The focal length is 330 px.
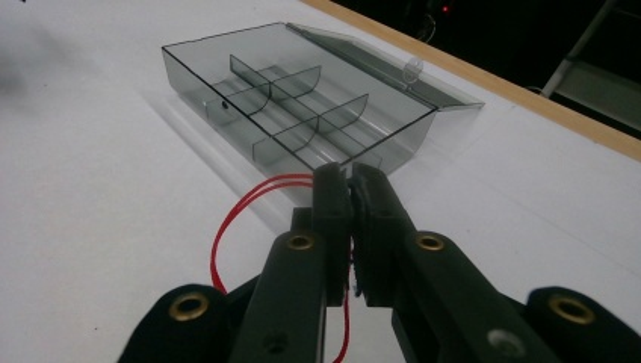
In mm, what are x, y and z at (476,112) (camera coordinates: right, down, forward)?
(159, -69, 331)

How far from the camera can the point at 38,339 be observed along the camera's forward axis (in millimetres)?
144

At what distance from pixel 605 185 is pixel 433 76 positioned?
0.194 meters

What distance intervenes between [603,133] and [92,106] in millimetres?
517

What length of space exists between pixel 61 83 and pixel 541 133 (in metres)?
0.441

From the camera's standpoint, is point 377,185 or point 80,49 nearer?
point 377,185

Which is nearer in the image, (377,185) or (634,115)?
(377,185)

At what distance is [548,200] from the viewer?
0.821 ft

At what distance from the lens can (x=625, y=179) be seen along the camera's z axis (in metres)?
0.280

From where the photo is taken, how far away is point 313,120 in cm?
24.9

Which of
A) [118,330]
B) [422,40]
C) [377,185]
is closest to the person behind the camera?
[377,185]

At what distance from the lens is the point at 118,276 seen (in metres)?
0.169

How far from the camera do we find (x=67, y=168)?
21.5 cm

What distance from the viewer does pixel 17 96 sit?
0.261 metres

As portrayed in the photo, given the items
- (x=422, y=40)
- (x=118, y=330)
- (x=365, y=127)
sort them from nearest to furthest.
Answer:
(x=118, y=330)
(x=365, y=127)
(x=422, y=40)

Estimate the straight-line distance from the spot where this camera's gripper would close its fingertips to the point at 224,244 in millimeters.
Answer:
105

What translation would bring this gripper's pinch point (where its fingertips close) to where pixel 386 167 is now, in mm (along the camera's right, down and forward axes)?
(38, -17, 121)

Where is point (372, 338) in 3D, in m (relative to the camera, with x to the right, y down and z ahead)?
(0.026, 0.078, 0.162)

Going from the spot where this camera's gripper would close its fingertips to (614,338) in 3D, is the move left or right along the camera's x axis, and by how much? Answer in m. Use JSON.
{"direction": "right", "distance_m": 0.036}

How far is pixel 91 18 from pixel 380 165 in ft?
1.256

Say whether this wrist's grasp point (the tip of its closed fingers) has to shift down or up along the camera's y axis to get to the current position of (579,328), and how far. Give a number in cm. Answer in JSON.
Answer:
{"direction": "down", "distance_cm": 1.7}

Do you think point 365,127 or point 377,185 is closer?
point 377,185

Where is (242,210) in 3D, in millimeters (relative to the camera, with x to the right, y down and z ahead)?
(-49, 19, 208)

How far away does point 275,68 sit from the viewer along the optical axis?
1.116 feet

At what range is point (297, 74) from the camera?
0.290 meters

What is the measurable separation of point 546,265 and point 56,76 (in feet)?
1.349

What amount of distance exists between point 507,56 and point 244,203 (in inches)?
63.99
